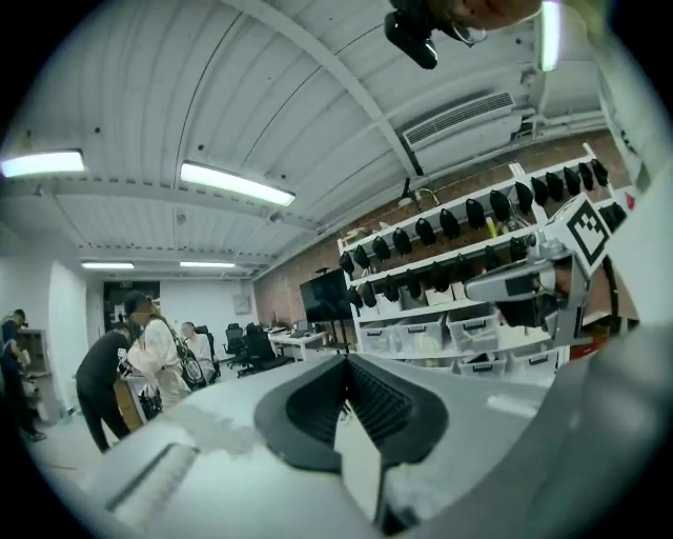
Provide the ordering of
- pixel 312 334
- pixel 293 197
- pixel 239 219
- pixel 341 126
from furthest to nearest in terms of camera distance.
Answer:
pixel 312 334, pixel 239 219, pixel 293 197, pixel 341 126

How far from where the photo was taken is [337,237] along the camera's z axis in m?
2.784

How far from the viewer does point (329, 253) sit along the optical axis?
9.478ft

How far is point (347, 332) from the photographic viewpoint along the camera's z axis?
98.29 inches

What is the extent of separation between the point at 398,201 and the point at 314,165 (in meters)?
1.228

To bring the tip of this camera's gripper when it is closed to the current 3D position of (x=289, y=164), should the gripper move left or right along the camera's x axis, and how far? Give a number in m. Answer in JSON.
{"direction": "left", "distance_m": 0.605}

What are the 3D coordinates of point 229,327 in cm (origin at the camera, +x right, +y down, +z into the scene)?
(-314.8, 149.5, 381.8)

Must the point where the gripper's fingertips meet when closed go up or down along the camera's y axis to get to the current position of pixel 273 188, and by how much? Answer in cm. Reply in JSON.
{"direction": "up", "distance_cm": 93.6}

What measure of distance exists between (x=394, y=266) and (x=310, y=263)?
1.769 m

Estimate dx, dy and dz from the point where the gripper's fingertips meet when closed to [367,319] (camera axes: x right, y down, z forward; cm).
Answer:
(27.9, 43.6, 158.3)

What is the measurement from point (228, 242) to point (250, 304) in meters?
2.356

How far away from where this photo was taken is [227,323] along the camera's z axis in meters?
3.956

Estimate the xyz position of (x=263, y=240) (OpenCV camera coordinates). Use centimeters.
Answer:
(-173.3, -76.7, 327.7)

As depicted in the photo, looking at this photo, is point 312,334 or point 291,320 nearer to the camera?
point 312,334

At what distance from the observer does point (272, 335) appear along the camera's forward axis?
3241mm

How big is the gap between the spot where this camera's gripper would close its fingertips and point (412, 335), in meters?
1.506

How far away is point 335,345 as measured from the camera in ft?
7.360

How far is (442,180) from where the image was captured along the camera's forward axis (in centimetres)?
167.0

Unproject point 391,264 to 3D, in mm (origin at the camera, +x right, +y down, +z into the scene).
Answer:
(698, -142, 2140)

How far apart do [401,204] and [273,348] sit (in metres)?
3.490

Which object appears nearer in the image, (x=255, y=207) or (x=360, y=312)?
(x=360, y=312)

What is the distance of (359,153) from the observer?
159.4 centimetres

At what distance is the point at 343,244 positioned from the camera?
6.282ft

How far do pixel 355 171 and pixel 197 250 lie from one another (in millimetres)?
3602

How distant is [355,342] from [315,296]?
0.975m

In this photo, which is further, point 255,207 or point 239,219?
point 239,219

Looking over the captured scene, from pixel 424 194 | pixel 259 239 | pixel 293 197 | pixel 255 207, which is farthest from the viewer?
pixel 259 239
